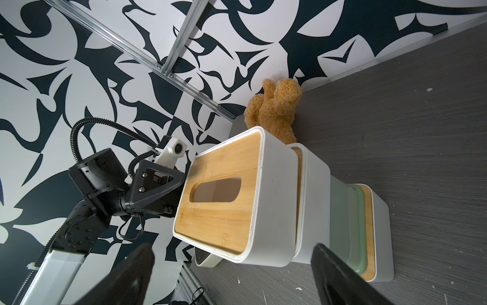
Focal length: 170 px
depth to the bamboo-lidded box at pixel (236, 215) ... 161 mm
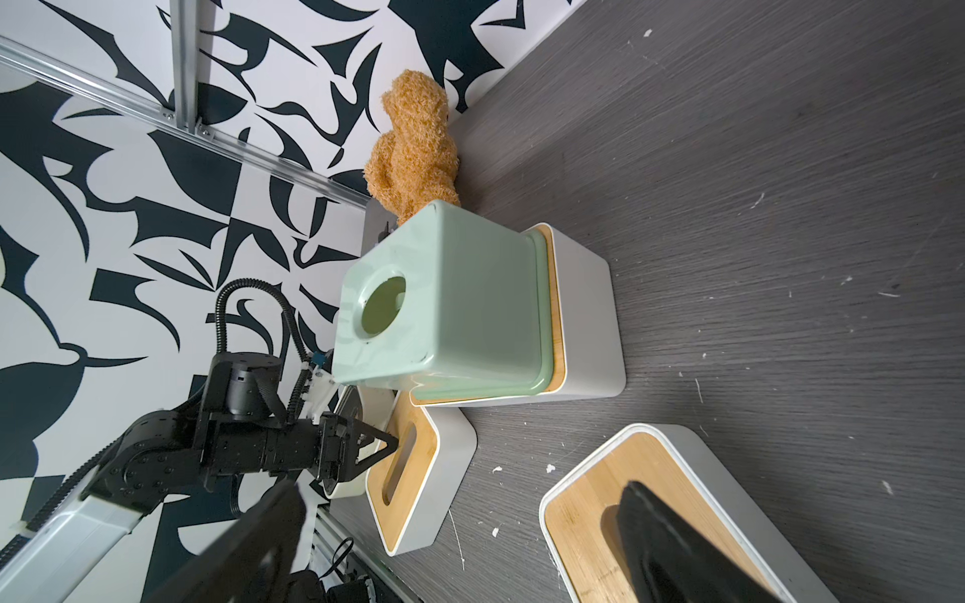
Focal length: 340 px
depth to the sage green box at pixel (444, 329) ... 201 mm
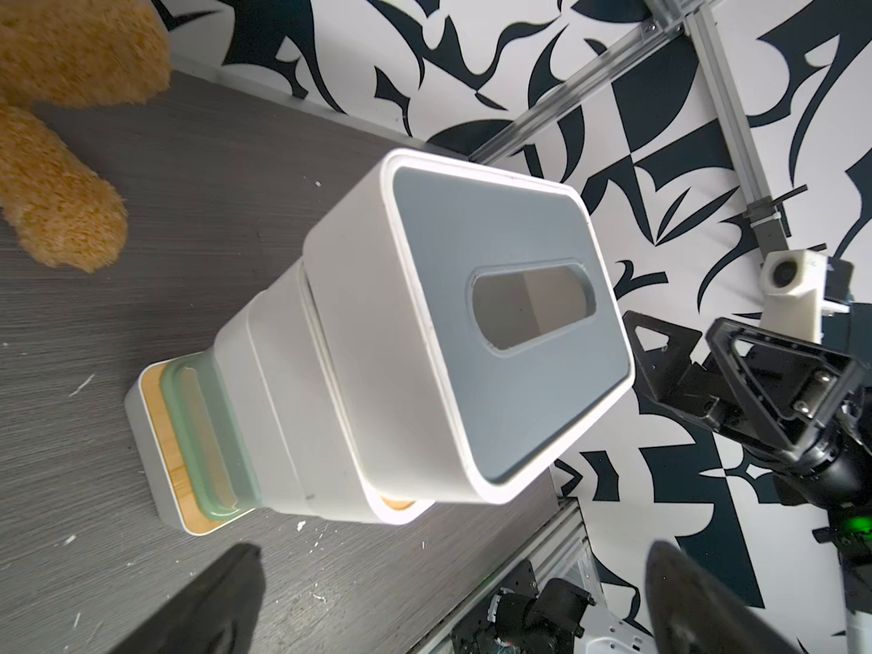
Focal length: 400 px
depth to the brown teddy bear ... 284 mm
